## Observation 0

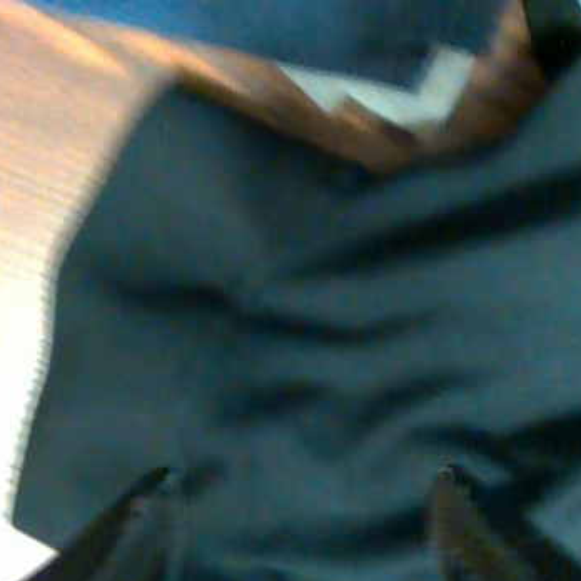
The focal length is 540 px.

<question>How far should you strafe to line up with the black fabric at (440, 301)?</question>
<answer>5.2 centimetres to the right.</answer>
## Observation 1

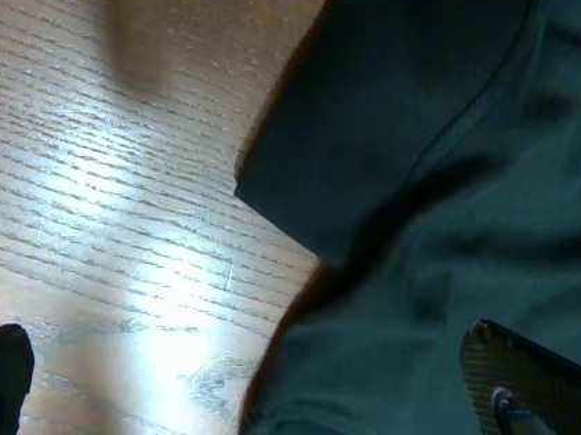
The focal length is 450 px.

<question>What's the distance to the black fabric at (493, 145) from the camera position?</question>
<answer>18.4 centimetres.</answer>
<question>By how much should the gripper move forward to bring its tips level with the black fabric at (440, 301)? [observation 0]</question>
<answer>12.1 centimetres.</answer>
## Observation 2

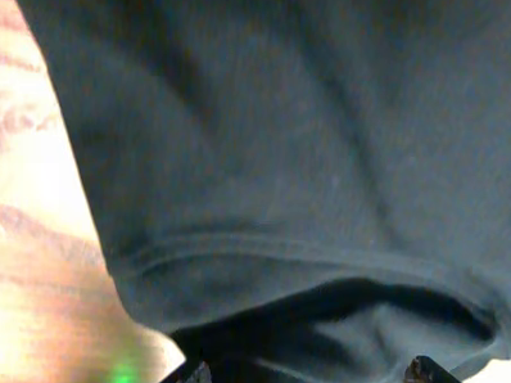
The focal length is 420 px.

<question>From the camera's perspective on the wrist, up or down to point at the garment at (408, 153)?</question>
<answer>Up.</answer>
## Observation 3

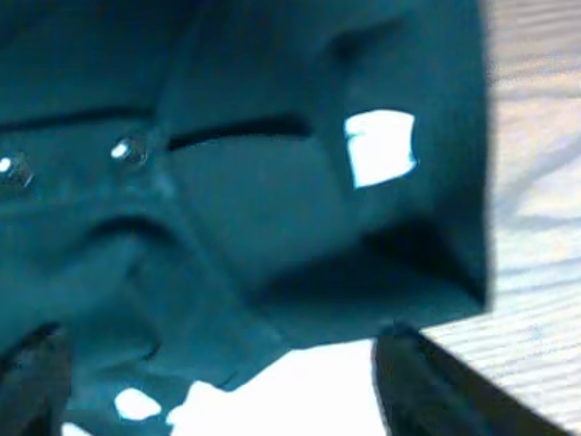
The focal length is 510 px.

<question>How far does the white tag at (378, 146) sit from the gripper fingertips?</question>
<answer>14.6 centimetres.</answer>
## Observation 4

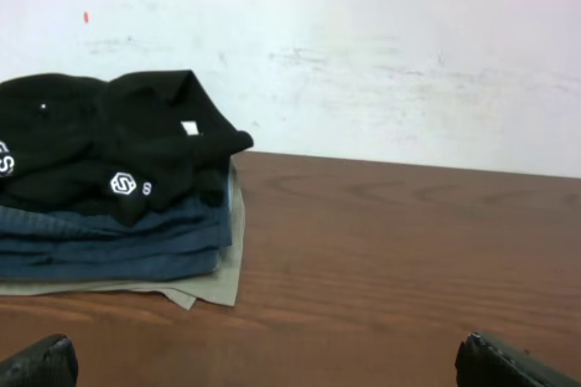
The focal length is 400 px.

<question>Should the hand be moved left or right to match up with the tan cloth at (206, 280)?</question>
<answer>Left.</answer>
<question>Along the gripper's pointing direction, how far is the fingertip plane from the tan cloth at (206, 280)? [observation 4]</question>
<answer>20.9 centimetres.</answer>
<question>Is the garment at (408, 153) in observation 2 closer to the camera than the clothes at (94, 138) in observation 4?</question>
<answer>Yes.</answer>
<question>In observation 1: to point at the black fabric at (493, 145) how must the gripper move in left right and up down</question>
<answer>10.2 centimetres to the right / 0.7 centimetres up.</answer>
